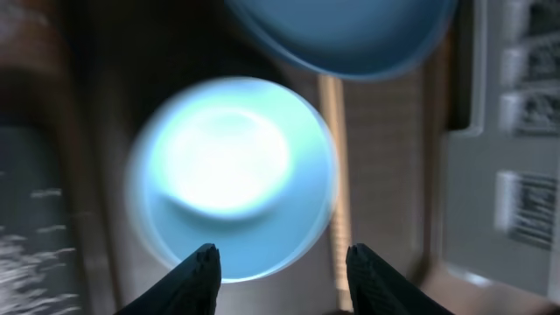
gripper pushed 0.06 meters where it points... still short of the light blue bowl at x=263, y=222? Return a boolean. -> true
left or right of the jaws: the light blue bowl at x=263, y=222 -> left
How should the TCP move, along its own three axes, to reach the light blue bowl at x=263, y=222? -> left: 0.013 meters, down: 0.065 meters, forward: 0.100 meters
